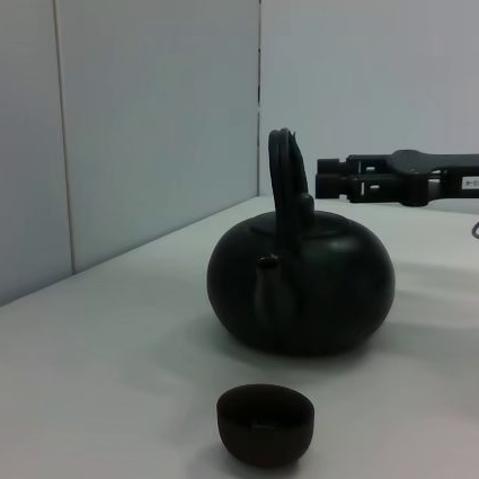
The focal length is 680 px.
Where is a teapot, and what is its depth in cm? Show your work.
Position in the image: (301, 284)
Endpoints: (218, 318), (343, 216)
Apparent size = sqrt((343 - 218)^2 + (318 - 216)^2) = 161 px
Actual size: about 11.5 cm
Distance from the camera = focal length * actual size / apparent size = 680 * 11.5 / 161 = 48.6 cm
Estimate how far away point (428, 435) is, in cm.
38.4
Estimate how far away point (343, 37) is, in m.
0.89
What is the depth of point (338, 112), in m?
0.91
